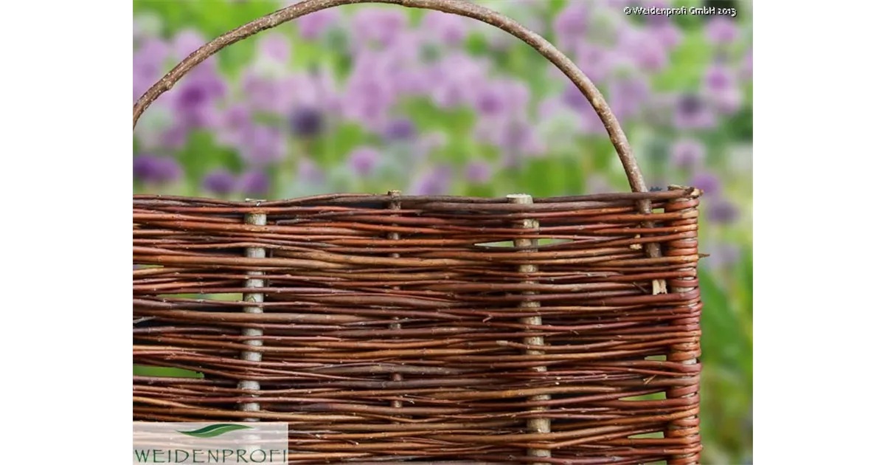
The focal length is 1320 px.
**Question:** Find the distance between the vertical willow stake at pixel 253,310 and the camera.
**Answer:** 1262 millimeters

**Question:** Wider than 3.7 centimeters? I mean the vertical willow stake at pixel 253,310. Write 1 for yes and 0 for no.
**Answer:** 0

